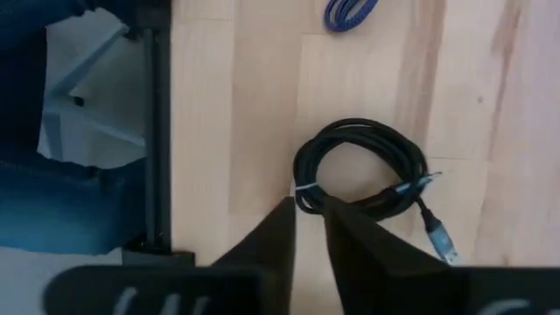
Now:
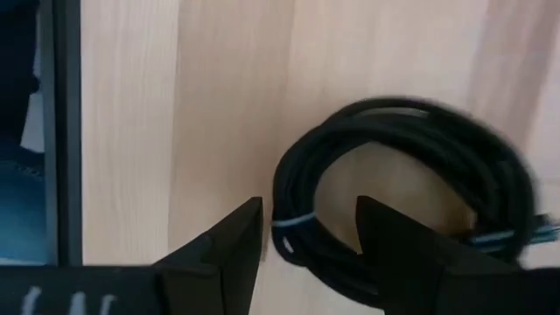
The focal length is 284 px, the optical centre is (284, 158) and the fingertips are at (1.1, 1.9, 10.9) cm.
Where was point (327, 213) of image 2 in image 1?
[324, 182]
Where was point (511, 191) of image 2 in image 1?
[413, 163]
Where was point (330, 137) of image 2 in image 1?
[323, 140]
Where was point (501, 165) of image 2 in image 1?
[410, 151]
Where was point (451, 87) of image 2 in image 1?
[384, 110]
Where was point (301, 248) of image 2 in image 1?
[313, 202]
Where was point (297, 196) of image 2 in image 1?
[308, 174]
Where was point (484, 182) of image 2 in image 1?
[401, 160]
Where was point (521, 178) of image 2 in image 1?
[420, 157]
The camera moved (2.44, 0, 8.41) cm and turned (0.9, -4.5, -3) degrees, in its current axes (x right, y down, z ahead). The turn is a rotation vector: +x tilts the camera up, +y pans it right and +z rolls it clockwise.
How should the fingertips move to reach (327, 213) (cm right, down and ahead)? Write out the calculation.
In image 1: (324, 182)
Lens distortion: small
Without the rotation = (324, 182) rotated by (-0.9, 4.5, 3) degrees = (346, 190)
Shift in y = 190 - 213 = -23 px
Pixels from centre = 190 - 158 = 32 px
Depth = (focal length * move down - pixels from centre * move ahead) / shift = (284 * 0 - 32 * 8.41) / (-23) = (0 - 269.12) / (-23) = -269.12 / (-23) = 11.7 cm
Right of the camera = (x - centre x) * depth / focal length = (327 - 284) * 11.7 / 284 = 1.8 cm
Down from the camera = (y - centre y) * depth / focal length = (213 - 158) * 11.7 / 284 = 2.3 cm
From the fingertips = (right, down, depth) - fingertips = (1.8, 2.3, 11.7) - (1.1, 1.9, 10.9) = (0.7, 0.4, 0.8) cm
Is that point where the fingertips would close? maybe
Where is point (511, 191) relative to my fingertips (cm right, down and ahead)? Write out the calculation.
In image 1: (413, 163)
Lens distortion: small
Without the rotation = (413, 163) rotated by (-0.9, 4.5, 3) degrees = (440, 175)
Shift in x = 440 - 511 = -71 px
Pixels from centre = 440 - 284 = 156 px
Depth = (focal length * move right - pixels from centre * move ahead) / shift = (284 * 2.44 - 156 * 8.41) / (-71) = (692.96 - 1311.96) / (-71) = -619 / (-71) = 8.7 cm
Right of the camera = (x - centre x) * depth / focal length = (511 - 284) * 8.7 / 284 = 7.0 cm
Down from the camera = (y - centre y) * depth / focal length = (191 - 158) * 8.7 / 284 = 1.0 cm
From the fingertips = (right, down, depth) - fingertips = (7.0, 1.0, 8.7) - (1.1, 1.9, 10.9) = (5.9, -0.9, -2.2) cm
Is that point where the fingertips would close? no
